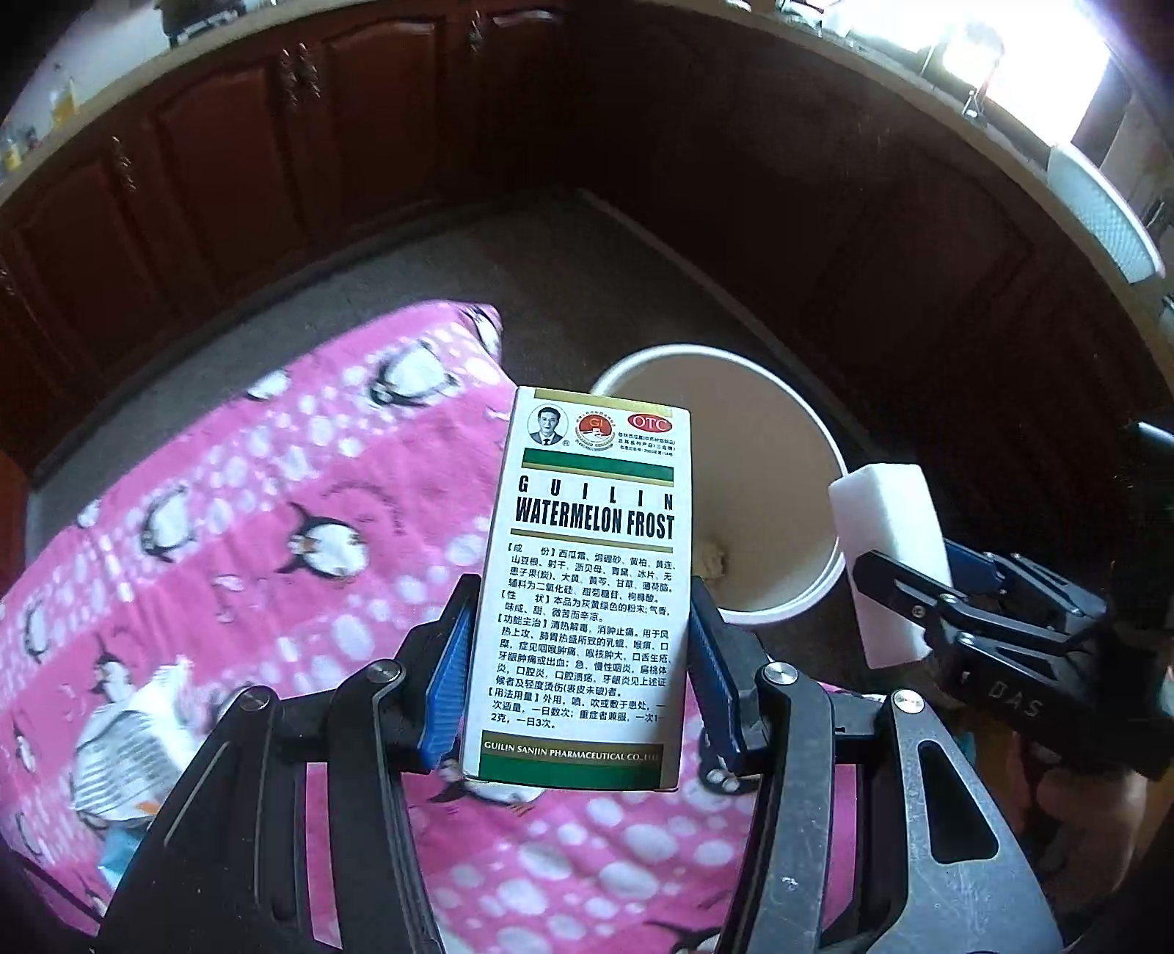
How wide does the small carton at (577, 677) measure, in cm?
Close to 5 cm.
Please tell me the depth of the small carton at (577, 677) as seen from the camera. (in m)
0.09 m.
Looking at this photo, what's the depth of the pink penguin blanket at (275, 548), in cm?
Somewhere near 20 cm.
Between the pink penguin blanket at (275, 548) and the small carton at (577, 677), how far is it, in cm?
I'd say 20 cm.
